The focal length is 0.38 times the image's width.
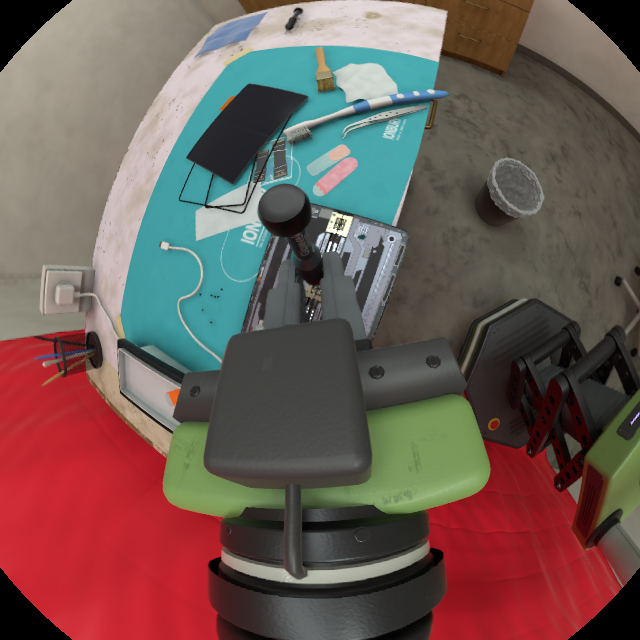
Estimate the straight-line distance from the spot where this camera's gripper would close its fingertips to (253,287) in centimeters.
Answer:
10.9

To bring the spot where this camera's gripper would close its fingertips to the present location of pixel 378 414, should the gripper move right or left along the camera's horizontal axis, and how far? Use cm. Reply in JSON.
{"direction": "right", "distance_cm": 2.0}

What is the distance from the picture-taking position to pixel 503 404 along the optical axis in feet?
2.062

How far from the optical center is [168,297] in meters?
0.285

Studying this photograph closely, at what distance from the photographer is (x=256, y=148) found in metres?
0.232

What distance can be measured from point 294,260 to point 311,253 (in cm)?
1.1

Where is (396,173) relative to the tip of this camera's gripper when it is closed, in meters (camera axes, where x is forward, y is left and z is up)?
(0.048, -0.080, 0.115)

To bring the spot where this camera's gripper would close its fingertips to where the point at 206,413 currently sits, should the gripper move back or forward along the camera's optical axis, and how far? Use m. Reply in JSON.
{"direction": "back", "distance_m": 0.088}

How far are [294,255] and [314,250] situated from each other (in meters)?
0.010

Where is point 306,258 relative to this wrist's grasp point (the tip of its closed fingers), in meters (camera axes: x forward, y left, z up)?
(-0.037, 0.002, 0.000)

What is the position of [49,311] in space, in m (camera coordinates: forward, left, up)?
(0.254, 0.510, 0.016)

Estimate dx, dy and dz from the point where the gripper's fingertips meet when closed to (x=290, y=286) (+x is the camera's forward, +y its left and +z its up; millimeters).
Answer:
(-30, 11, -13)

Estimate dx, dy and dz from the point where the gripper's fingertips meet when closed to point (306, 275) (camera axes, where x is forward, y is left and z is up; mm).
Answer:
(-16, 4, -4)

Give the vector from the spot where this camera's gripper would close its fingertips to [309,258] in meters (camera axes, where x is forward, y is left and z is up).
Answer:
(-0.036, 0.001, 0.001)

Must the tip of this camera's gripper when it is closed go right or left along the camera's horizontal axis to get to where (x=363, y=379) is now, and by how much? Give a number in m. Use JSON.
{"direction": "right", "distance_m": 0.017}

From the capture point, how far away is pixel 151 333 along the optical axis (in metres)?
0.301

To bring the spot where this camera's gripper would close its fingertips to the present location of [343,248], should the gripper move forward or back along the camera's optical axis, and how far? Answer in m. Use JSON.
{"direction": "forward", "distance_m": 0.063}

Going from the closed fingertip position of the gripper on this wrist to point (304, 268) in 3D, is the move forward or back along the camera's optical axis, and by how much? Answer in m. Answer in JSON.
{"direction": "back", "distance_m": 0.030}

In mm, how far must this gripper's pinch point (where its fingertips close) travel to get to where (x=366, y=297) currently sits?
77

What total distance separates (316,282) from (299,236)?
0.204ft
